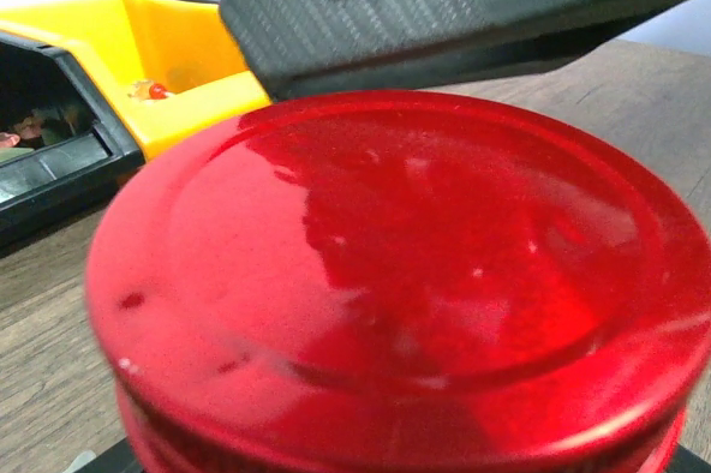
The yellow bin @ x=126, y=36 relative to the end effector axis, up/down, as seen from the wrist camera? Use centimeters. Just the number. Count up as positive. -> +6.1
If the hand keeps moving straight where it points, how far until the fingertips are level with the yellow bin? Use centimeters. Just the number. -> 35.4
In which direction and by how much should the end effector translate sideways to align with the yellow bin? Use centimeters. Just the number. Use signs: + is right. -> -22.2
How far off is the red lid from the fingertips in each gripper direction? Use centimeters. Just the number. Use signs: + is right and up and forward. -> -0.2, +4.7, -3.3
